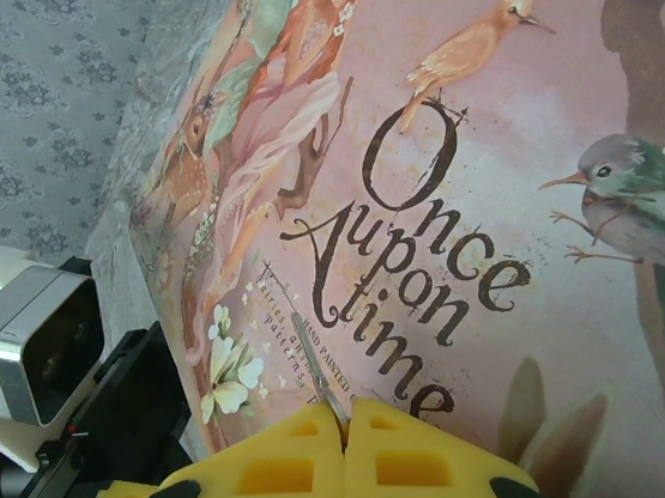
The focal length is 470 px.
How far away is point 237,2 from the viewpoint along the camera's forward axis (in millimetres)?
193

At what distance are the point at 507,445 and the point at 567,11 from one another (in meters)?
0.082

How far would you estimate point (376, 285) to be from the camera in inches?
4.28

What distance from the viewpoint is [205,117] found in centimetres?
19.2

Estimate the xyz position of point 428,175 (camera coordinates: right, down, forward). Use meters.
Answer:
(0.022, -0.017, 0.105)

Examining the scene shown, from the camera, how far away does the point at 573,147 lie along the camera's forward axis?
3.24 inches

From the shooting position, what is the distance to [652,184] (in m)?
0.072

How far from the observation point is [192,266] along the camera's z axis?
178 mm

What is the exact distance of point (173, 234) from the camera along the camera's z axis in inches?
7.72

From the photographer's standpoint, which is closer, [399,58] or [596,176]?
[596,176]

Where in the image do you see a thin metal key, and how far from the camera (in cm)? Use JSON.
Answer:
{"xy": [314, 366], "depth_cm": 11.8}

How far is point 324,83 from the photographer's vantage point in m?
0.139

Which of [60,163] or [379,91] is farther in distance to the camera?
[60,163]

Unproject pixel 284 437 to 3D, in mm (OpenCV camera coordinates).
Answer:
(-8, 31, 76)

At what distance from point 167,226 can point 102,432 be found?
0.087 metres

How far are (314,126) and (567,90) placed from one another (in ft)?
0.237

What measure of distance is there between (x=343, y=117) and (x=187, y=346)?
9.8 cm

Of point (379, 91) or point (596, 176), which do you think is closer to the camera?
point (596, 176)
